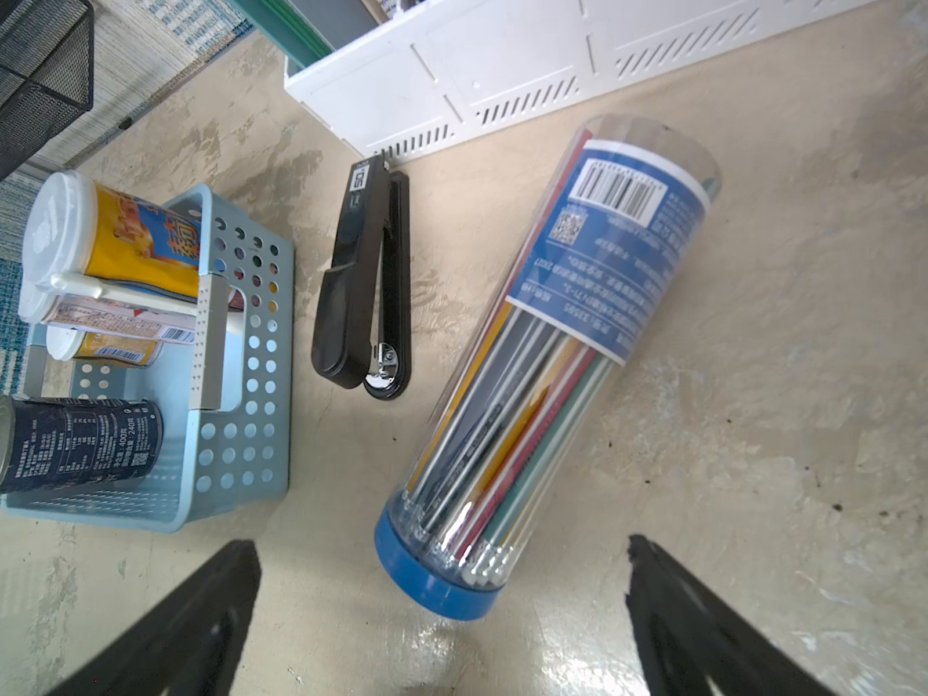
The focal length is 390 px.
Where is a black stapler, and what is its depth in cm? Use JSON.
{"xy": [351, 361], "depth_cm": 22.0}
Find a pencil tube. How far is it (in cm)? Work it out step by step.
Position in the image: (634, 187)
Opposite edges: (418, 602), (664, 126)
Size in the image = sqrt((664 - 418)^2 + (602 - 126)^2) = 536 px
Physical size ≈ 20.4 cm
Distance = focal length * physical size / size in the image = 390 * 20.4 / 536 = 14.8 cm
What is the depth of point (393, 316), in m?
0.268
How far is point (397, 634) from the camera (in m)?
0.240
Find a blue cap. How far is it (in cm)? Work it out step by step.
Position in the image: (456, 602)
Opposite edges: (374, 536), (485, 614)
Size in the image = sqrt((485 - 374)^2 + (614 - 536)^2) = 136 px
Physical size ≈ 5.9 cm
Distance = focal length * physical size / size in the image = 390 * 5.9 / 136 = 16.9 cm
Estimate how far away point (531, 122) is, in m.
0.249
